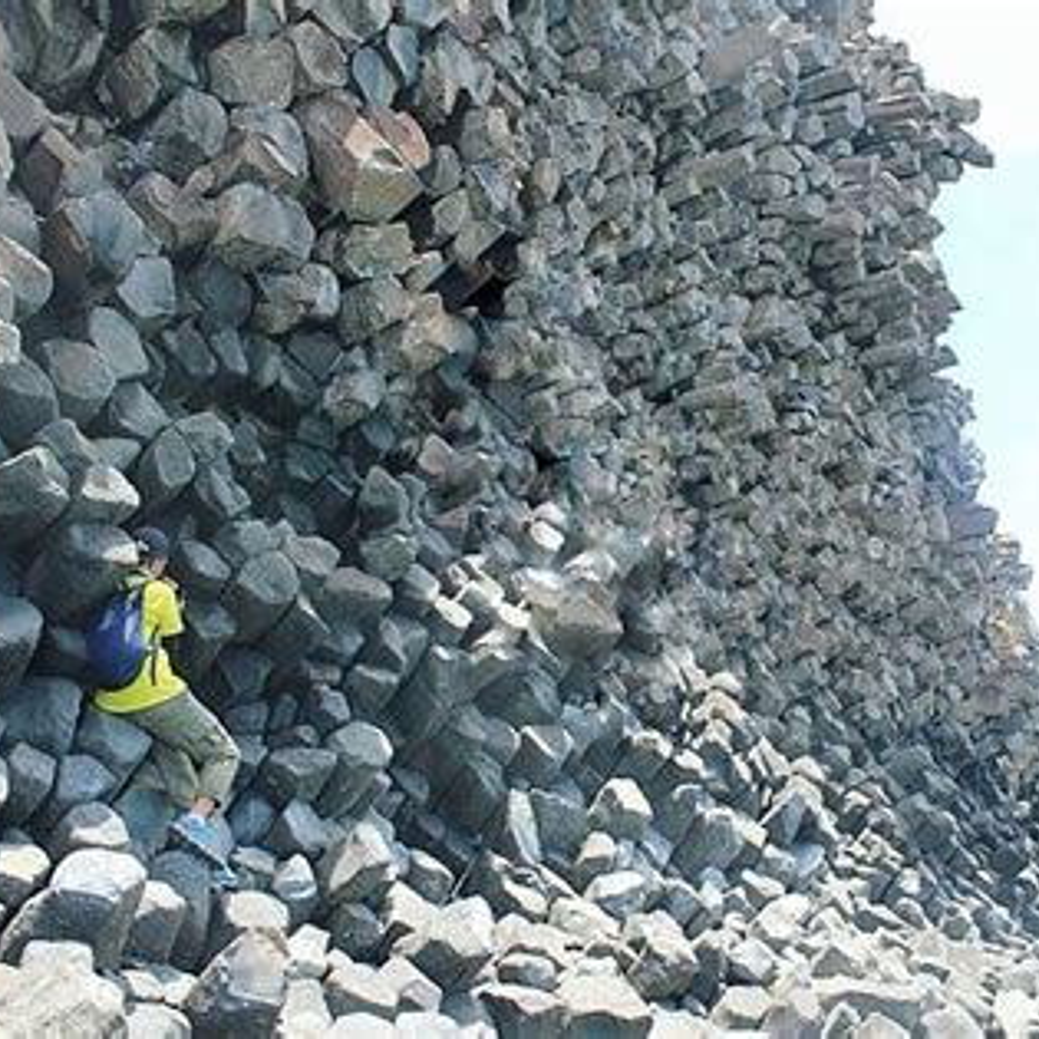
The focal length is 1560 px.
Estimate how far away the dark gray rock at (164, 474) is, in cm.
660.9
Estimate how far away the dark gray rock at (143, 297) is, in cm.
677.7
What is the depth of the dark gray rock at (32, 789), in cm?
547.7
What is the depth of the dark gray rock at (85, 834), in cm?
550.4
